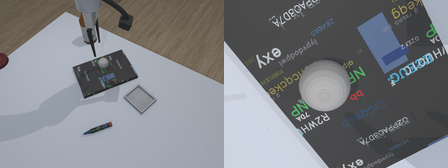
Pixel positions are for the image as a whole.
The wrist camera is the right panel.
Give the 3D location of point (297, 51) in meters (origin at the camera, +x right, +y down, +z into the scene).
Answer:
(-0.034, -0.029, 0.230)

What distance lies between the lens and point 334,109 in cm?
25.3

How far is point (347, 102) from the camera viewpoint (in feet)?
0.822

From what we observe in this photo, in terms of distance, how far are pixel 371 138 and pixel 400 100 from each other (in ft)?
0.162

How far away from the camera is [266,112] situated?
10.68 inches

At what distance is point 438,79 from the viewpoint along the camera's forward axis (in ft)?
0.795

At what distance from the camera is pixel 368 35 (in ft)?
0.740

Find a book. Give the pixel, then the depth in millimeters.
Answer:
(376, 57), 233 millimeters

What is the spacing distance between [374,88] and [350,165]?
0.298ft

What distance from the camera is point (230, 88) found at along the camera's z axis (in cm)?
26.0

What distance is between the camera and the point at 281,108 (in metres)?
0.251

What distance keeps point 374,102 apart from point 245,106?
12.9 centimetres

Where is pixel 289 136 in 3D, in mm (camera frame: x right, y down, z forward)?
(-50, 56, 283)

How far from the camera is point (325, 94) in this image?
199 millimetres

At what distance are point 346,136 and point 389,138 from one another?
0.144ft

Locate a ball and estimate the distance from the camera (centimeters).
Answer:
(324,85), 19.8 centimeters
